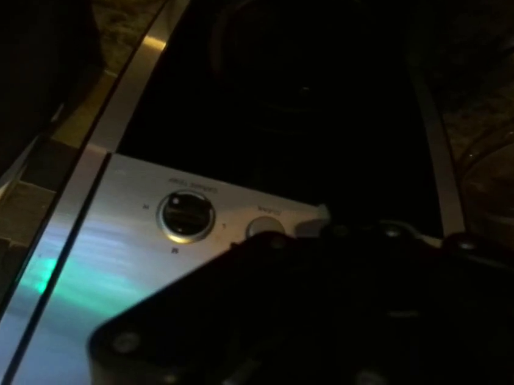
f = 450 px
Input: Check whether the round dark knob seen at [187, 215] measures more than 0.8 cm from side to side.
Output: yes
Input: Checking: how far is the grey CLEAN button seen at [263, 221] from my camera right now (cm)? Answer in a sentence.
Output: Measured from the camera, the grey CLEAN button seen at [263, 221] is 16.0 cm away.
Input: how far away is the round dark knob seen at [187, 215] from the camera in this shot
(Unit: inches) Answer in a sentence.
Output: The round dark knob seen at [187, 215] appears at a camera distance of 6.1 in.
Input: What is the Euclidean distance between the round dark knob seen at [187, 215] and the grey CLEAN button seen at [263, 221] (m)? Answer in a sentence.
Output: The real-world distance between the round dark knob seen at [187, 215] and the grey CLEAN button seen at [263, 221] is approximately 0.027 m.
